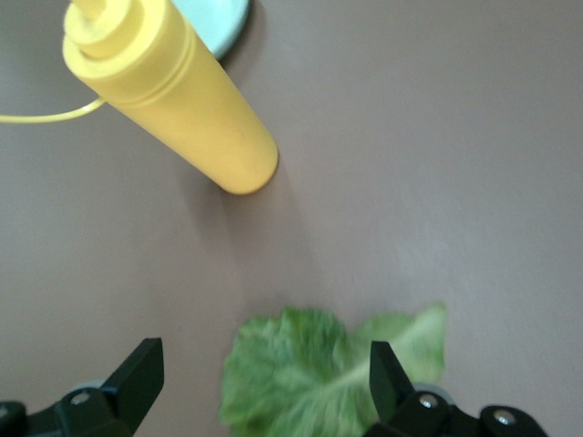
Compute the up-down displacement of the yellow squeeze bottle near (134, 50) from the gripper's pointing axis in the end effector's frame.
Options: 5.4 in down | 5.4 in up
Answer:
5.4 in up
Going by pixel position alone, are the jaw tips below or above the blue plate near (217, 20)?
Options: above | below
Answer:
below
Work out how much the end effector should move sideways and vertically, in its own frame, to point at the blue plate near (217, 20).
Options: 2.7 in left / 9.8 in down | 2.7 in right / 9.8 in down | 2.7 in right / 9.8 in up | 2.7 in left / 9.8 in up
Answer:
2.7 in left / 9.8 in up
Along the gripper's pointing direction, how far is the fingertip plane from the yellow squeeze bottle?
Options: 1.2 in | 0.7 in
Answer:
0.7 in
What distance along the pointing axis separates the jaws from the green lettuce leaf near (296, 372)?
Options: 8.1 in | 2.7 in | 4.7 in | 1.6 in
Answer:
2.7 in
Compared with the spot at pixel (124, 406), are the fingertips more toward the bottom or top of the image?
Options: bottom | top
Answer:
top
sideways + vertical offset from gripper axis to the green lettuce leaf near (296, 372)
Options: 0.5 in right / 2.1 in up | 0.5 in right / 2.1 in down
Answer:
0.5 in right / 2.1 in down
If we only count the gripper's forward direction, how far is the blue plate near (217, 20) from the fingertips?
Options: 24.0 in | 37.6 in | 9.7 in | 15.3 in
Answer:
9.7 in
